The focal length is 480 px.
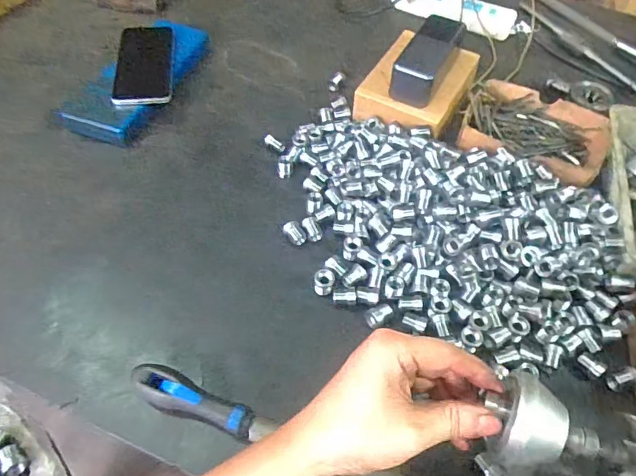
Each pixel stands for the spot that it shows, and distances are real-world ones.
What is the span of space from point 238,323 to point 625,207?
425mm

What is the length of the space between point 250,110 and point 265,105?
25mm

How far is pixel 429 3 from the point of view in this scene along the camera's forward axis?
824mm

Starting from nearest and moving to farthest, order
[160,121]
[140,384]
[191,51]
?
[140,384]
[160,121]
[191,51]

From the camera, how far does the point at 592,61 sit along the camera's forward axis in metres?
0.78

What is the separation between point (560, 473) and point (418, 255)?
0.763 ft

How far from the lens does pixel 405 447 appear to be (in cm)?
25.6

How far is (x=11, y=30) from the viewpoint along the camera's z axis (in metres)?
0.74

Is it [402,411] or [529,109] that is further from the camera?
[529,109]

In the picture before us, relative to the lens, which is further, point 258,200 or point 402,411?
point 258,200

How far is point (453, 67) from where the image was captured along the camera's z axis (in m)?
0.66

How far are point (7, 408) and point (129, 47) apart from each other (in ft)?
1.64

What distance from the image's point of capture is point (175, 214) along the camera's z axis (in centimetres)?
55.6

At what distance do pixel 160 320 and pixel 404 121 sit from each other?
1.252 feet

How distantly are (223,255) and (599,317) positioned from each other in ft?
1.31

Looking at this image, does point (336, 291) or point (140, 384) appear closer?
point (140, 384)

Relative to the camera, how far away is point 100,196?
548 mm

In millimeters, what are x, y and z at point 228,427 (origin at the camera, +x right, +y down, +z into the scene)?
(-74, 157, 402)

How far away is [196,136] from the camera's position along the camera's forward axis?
636 mm

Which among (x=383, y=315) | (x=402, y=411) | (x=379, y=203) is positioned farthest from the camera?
(x=379, y=203)

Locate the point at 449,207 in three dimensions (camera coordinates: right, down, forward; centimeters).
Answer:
(14.3, -3.3, 52.7)

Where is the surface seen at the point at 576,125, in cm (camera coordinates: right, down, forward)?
(34.7, -15.0, 64.9)

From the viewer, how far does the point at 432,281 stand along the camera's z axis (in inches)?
19.96
